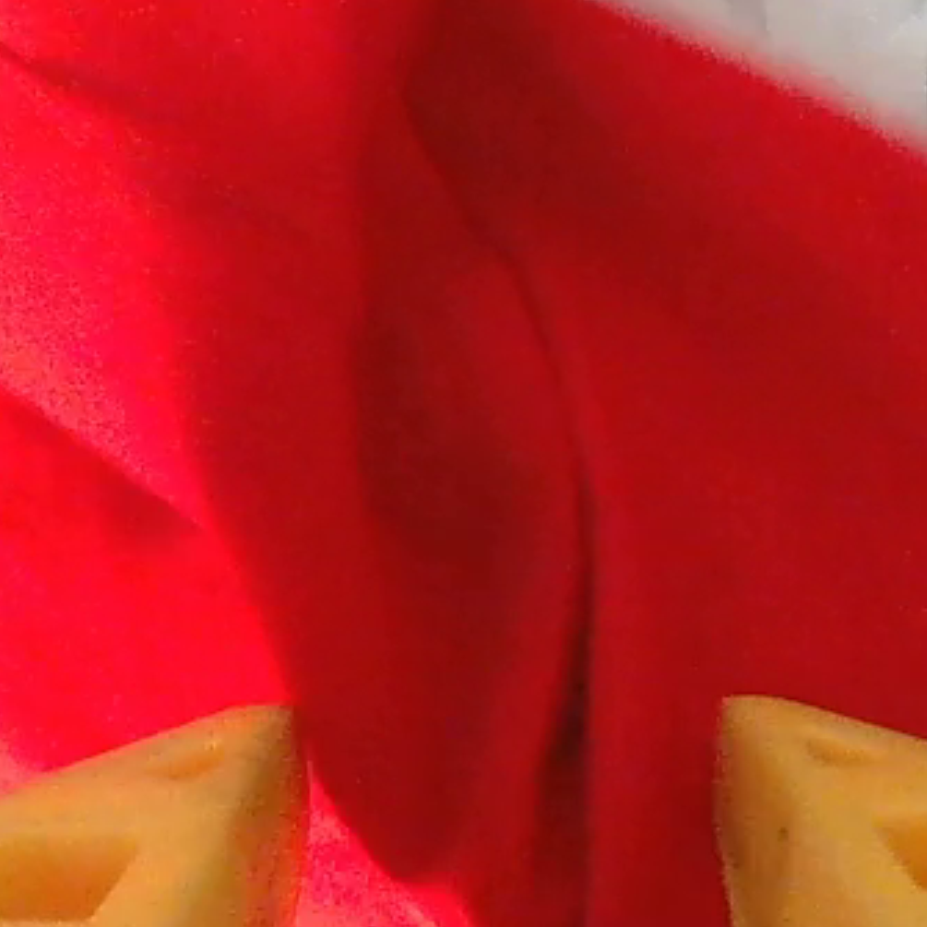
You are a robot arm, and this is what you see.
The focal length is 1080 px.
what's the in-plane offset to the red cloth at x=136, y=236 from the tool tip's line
Approximately 3.9 cm left and 3.4 cm up.
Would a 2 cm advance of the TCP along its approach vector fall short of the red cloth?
Yes
